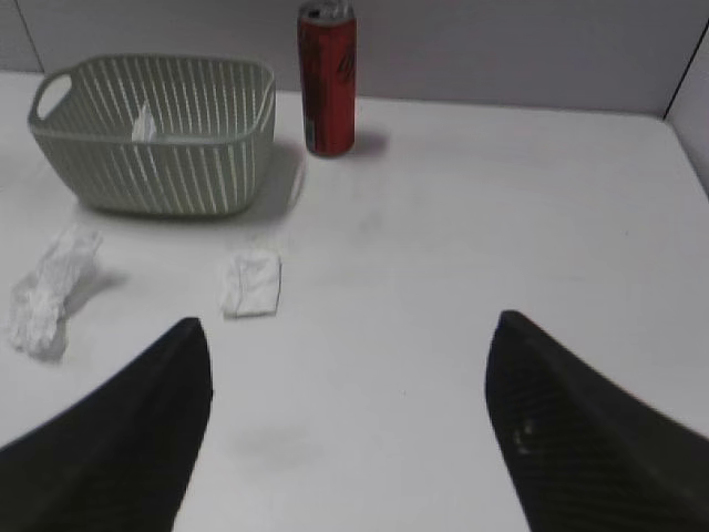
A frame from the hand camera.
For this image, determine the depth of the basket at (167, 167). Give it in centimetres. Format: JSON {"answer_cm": 46.5}
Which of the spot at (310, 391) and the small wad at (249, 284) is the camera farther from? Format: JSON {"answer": "small wad at (249, 284)"}
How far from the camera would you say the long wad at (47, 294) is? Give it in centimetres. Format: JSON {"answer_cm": 43.1}
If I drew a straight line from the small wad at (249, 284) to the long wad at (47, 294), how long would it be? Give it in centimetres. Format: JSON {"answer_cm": 15.6}
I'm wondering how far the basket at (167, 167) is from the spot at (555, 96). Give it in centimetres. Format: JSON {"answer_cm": 45.9}
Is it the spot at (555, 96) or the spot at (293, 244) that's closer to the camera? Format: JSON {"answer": "spot at (293, 244)"}
